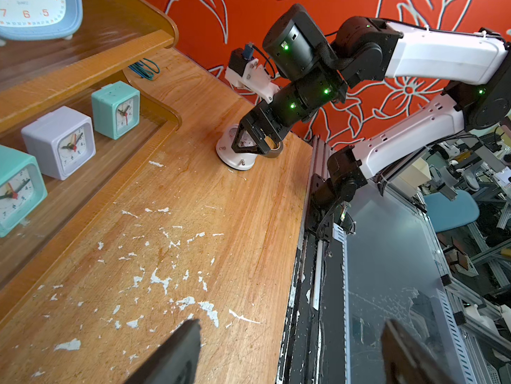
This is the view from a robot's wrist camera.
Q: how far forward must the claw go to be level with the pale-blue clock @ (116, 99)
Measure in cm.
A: 29.2 cm
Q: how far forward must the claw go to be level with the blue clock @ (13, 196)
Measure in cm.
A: 14.2 cm
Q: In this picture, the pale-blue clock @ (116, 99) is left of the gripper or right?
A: Left
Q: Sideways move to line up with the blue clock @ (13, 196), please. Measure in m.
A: Left by 0.265 m
